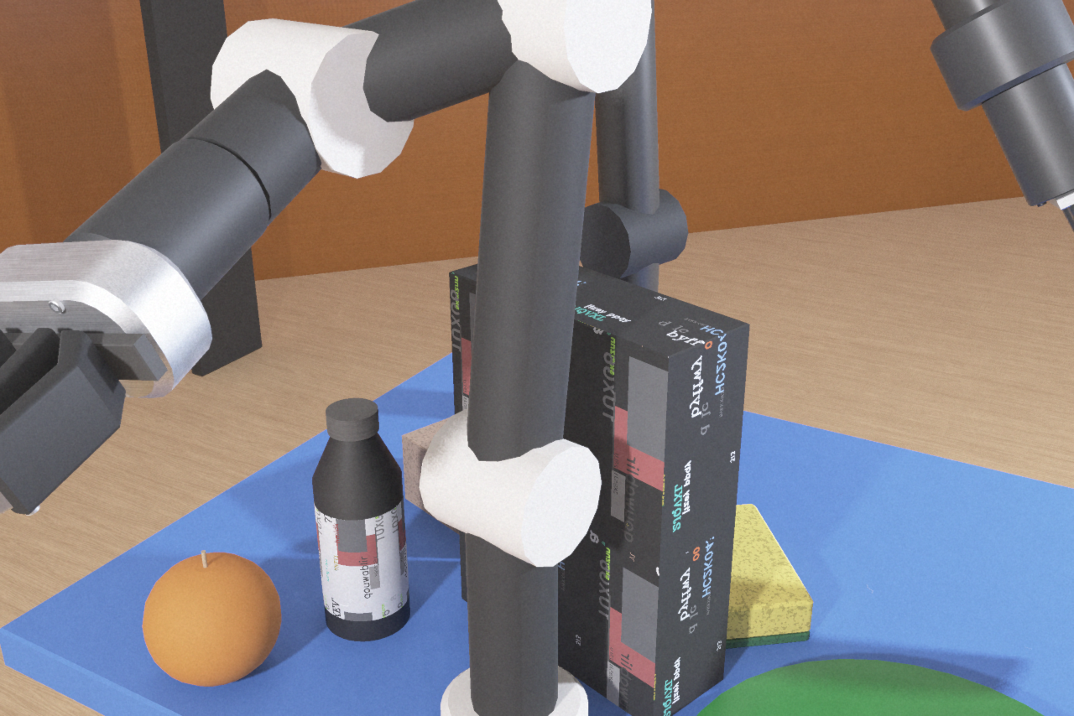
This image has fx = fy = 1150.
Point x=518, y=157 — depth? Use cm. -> ~47.4 centimetres.
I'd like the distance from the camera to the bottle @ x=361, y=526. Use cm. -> ~66.1 centimetres.
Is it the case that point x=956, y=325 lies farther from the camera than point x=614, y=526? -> Yes.
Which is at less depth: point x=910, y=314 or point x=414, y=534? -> Point x=414, y=534.
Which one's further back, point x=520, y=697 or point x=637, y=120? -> Point x=637, y=120.
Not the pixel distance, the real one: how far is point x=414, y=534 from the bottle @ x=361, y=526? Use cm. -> ~14.4 centimetres.
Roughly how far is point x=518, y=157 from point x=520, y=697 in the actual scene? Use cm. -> ~26.7 centimetres.
